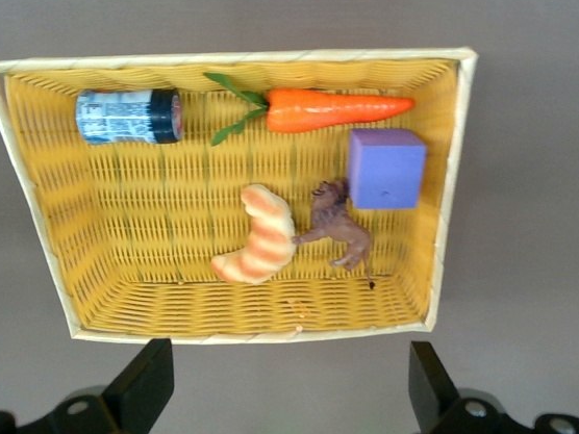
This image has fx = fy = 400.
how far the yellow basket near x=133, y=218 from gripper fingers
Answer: From the end effector fingertips to the yellow basket near x=133, y=218 it is 33.2 centimetres.
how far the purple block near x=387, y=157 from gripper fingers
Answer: From the end effector fingertips to the purple block near x=387, y=157 it is 23.4 centimetres.
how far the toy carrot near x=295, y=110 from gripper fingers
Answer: From the end effector fingertips to the toy carrot near x=295, y=110 it is 24.5 centimetres.
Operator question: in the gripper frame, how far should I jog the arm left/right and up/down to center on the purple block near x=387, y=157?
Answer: The alignment correction needed for the purple block near x=387, y=157 in gripper coordinates is 7.2 centimetres to the right and 7.7 centimetres up.
